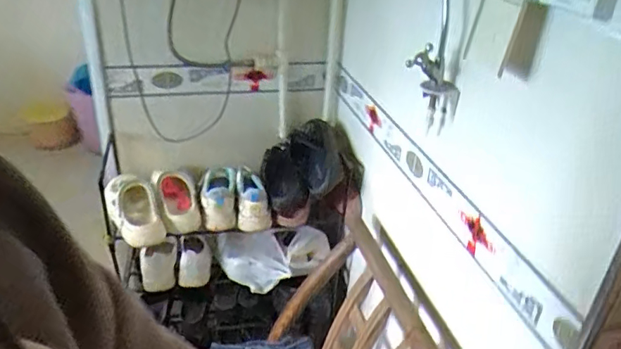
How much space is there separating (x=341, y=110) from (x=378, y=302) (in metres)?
0.524

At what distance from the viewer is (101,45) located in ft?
3.786

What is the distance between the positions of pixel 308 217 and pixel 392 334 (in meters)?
0.373

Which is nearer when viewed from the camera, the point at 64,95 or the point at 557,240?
the point at 557,240

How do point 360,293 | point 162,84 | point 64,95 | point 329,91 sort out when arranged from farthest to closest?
1. point 64,95
2. point 329,91
3. point 162,84
4. point 360,293

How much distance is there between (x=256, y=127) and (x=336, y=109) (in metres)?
0.217

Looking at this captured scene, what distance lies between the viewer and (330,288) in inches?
53.28

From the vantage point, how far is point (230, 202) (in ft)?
3.893

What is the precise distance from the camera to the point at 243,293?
139.7 centimetres

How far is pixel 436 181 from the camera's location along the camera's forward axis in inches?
34.41

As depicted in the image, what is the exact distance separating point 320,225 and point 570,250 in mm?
644

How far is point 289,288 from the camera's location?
4.513 ft

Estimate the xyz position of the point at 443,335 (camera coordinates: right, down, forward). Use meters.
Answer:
(0.232, 0.283, 0.887)

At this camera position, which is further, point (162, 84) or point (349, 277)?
point (349, 277)

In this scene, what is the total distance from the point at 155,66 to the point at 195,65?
9.2 centimetres

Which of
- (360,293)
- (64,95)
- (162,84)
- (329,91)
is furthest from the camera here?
(64,95)

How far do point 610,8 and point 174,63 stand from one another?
2.874 ft

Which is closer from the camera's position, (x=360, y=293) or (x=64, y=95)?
(x=360, y=293)

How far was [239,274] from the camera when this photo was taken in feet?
4.213

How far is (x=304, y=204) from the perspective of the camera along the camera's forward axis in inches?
51.16

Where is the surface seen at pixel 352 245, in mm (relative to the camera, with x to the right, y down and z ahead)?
(95, 161, 1144)

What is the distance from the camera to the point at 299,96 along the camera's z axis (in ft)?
4.137

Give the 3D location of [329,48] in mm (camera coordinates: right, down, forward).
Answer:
(54, -363, 1463)
